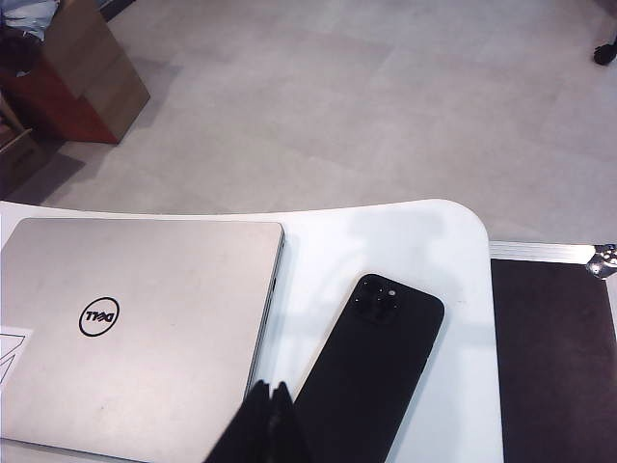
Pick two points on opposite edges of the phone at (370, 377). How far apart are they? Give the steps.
Actual size ~ 8.0 cm
Edge pixels: (318, 356), (412, 395)
Apparent size = sqrt((412 - 318)**2 + (395 - 356)**2) = 102 px
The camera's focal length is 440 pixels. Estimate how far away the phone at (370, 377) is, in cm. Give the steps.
Distance from the camera = focal length * actual size / apparent size = 440 * 8.0 / 102 = 34.5 cm
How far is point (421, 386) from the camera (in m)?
0.351
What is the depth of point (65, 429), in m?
0.364
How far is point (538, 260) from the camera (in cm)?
58.6
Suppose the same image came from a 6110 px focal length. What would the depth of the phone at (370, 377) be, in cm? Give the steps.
Distance from the camera = focal length * actual size / apparent size = 6110 * 8.0 / 102 = 479.2 cm
